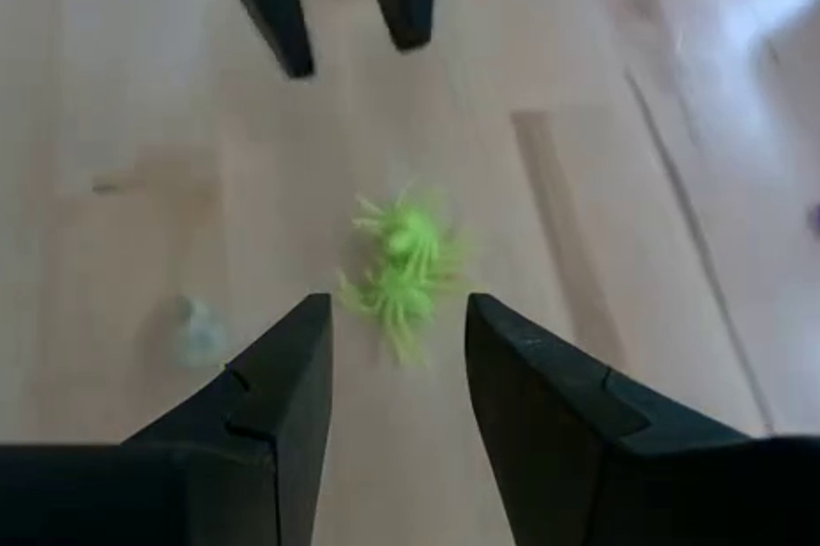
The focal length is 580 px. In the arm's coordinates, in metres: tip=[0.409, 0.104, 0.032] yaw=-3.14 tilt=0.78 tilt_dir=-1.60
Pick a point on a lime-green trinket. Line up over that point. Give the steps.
Lime-green trinket: at (402, 269)
Spot straight below the gripper: (394, 364)
Gap right in the image ≈ 0.002 m
Gap up in the image ≈ 0.023 m
Image right, in the arm's axes = (cos(yaw), sin(yaw)) = (cos(-3.14), sin(-3.14)) = (-1.000, -0.002)
Image up, in the arm's axes = (-sin(yaw), cos(yaw)) = (0.002, -1.000)
Move = gap right × image right + gap up × image up = 0.002 × (-1.000, -0.002) + 0.023 × (0.002, -1.000) = (-0.002, -0.023) m
New position = tip + move = (0.409, 0.104) + (-0.002, -0.023) = (0.407, 0.081) m
Length of the move = √((-0.002)² + (-0.023)²) = 0.023 m
Already lined up (within 0.02 m)? 0.023 ≥ 0.02, so no
